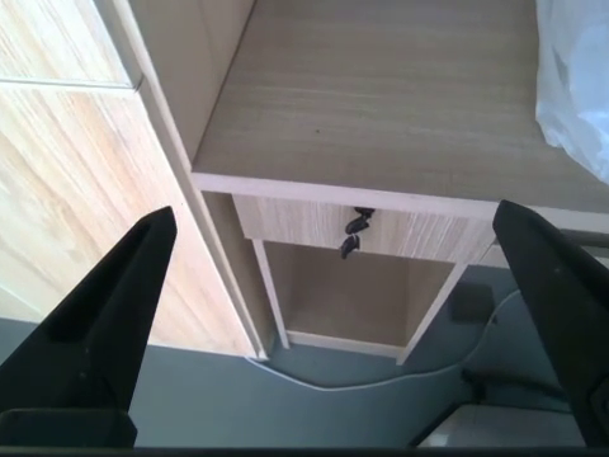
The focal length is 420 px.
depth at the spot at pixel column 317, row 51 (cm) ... 51.6
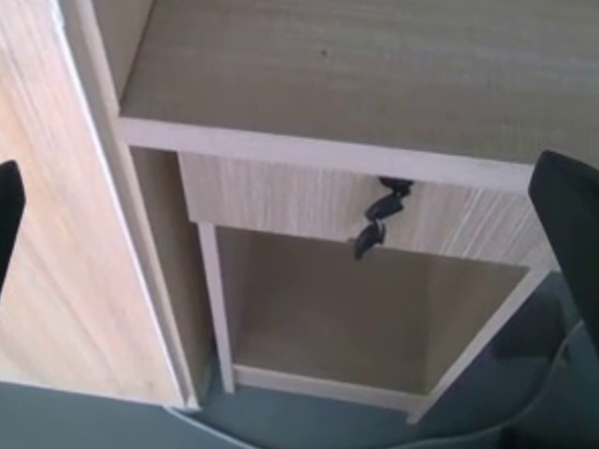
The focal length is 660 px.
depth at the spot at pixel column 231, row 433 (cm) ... 100.8
